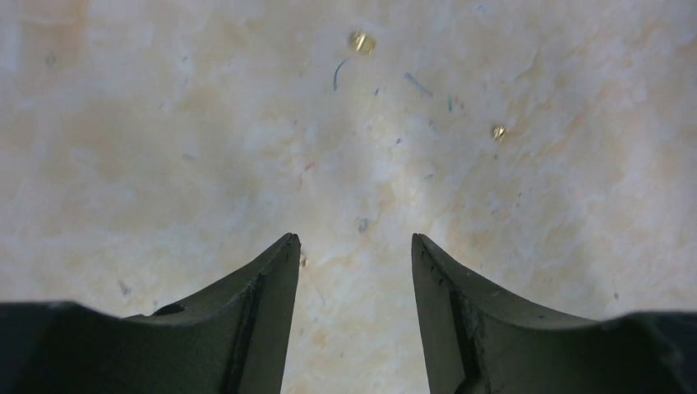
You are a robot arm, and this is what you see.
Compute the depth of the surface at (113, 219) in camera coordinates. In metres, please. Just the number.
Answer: 0.209
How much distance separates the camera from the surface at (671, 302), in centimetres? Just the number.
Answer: 32.9
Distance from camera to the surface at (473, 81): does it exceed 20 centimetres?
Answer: yes
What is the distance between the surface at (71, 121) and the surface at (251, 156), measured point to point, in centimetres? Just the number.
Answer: 9.8
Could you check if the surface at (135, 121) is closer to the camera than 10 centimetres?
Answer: no
